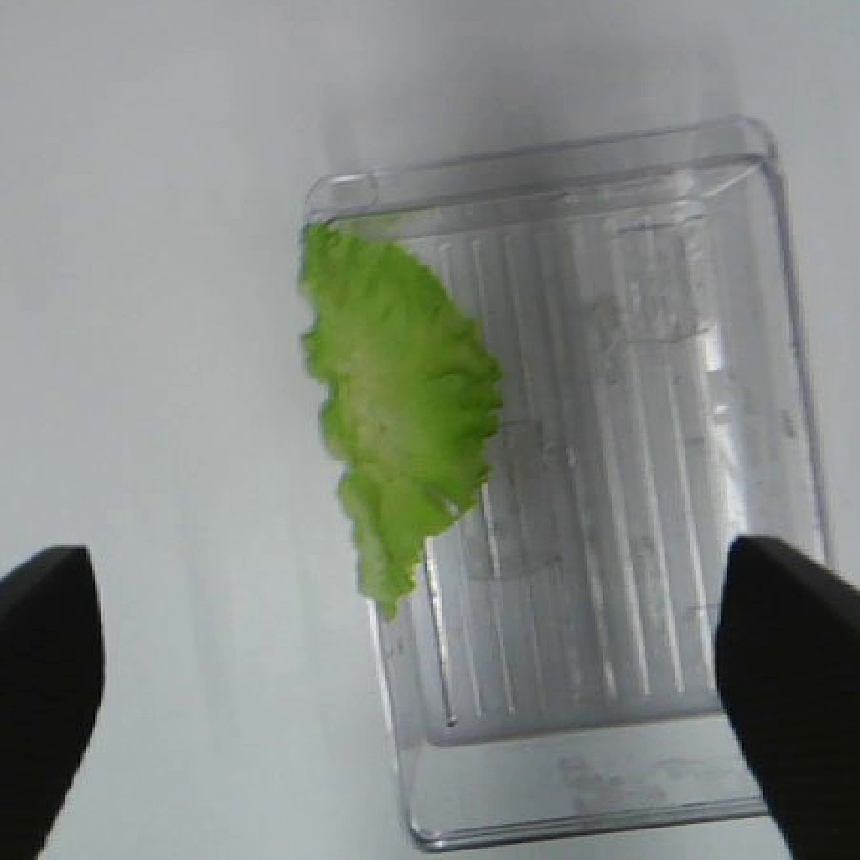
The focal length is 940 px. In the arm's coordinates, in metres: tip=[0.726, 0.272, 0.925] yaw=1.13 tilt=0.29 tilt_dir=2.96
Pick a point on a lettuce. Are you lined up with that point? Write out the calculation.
Lettuce: pixel (401, 359)
Where the gripper would land: (440, 411)
Offset right in the picture ≈ -0.013 m
Offset up in the picture ≈ 0.017 m
Picture right, in the arm's axes = (cos(yaw), sin(yaw)) = (cos(1.13), sin(1.13)) = (0.427, 0.904)
Picture up, in the arm's axes = (-sin(yaw), cos(yaw)) = (-0.904, 0.427)
Move = offset right × picture right + offset up × picture up = -0.013 × (0.427, 0.904) + 0.017 × (-0.904, 0.427) = (-0.021, -0.004) m
Target = tip + move = (0.726, 0.272) + (-0.021, -0.004) = (0.705, 0.268) m
Length of the move = √((-0.021)² + (-0.004)²) = 0.021 m
Lined up (within 0.02 m)? 0.021 ≥ 0.02, so no
